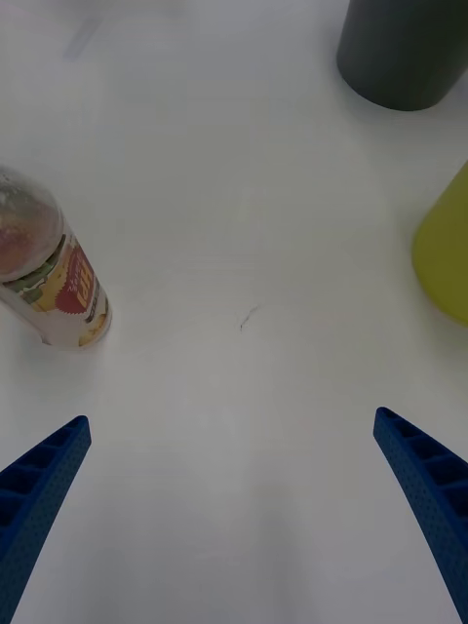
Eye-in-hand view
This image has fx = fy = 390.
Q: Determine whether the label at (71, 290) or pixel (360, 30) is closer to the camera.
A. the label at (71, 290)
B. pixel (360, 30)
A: A. the label at (71, 290)
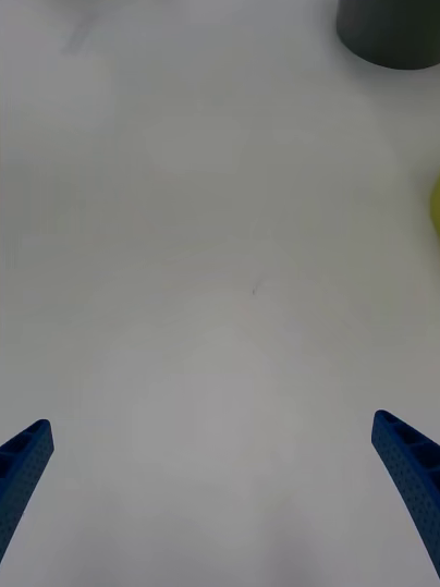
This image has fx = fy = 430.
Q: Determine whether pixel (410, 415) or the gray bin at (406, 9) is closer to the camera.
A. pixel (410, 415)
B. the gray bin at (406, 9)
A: A. pixel (410, 415)
